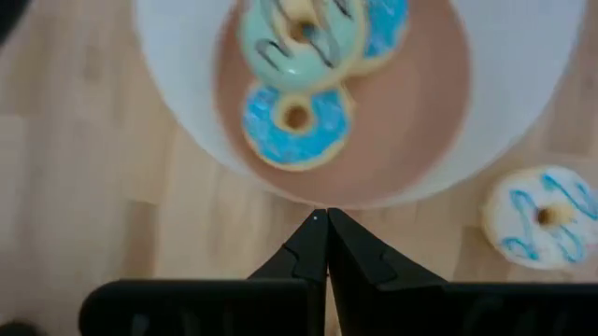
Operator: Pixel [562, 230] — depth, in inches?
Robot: 8.9 inches
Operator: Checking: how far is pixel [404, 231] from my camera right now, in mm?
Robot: 259 millimetres
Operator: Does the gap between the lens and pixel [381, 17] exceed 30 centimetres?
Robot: no
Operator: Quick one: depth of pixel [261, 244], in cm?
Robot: 26.5 centimetres
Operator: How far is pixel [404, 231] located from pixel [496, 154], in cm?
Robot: 10.0 centimetres
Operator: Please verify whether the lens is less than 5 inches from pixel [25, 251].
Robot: no
